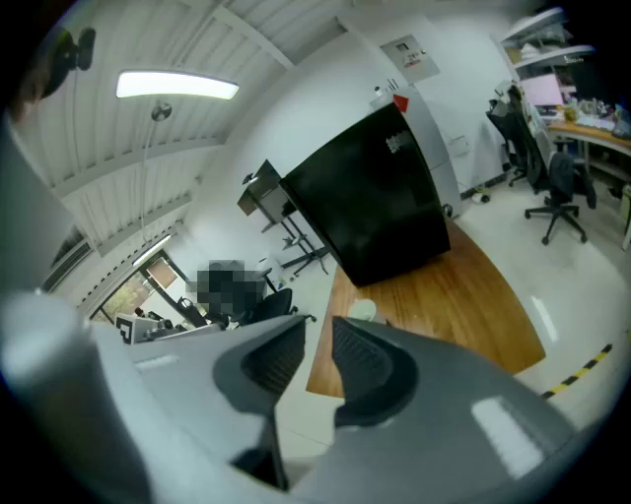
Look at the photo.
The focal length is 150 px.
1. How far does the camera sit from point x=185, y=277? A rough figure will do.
The depth is 3.5m.
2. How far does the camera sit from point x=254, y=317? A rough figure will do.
The depth is 1.5m.
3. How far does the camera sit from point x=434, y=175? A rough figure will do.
The depth is 1.2m.
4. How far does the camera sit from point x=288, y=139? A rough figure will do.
The depth is 1.8m.
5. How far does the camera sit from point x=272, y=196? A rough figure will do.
The depth is 2.0m.
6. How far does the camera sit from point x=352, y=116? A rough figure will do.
The depth is 1.4m.
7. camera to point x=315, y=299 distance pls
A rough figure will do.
Close to 1.9m.
